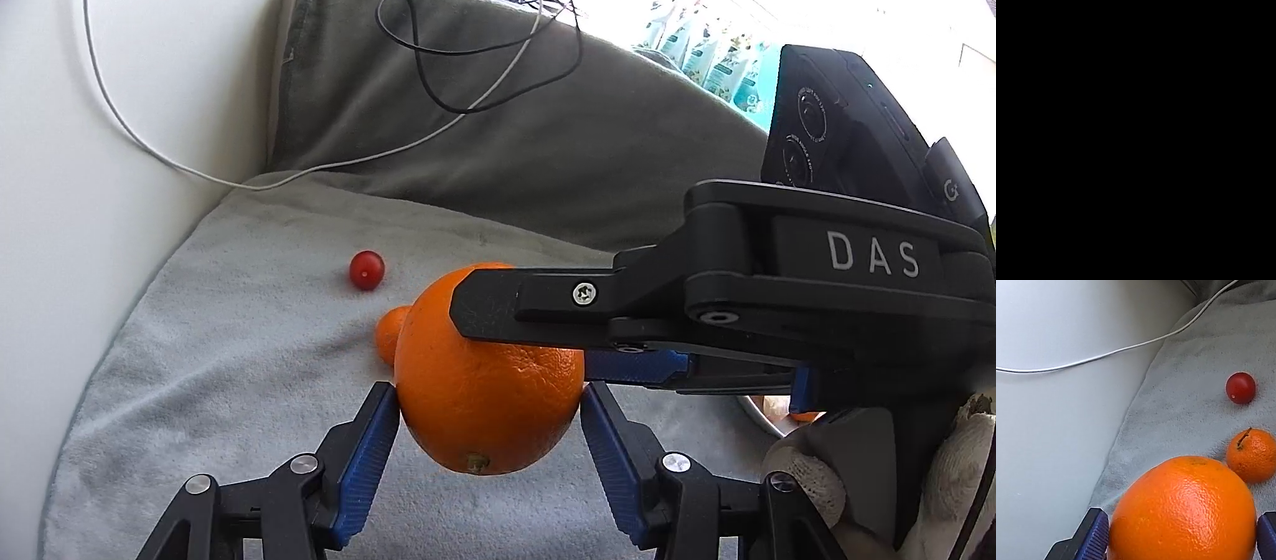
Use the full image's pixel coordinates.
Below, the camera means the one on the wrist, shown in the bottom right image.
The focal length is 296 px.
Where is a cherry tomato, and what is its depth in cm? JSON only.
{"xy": [1241, 388], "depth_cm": 22.5}
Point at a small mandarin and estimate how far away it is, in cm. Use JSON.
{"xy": [1253, 456], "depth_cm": 18.2}
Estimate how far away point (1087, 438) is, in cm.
32.1
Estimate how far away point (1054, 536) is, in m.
0.308
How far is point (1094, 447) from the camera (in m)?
0.328
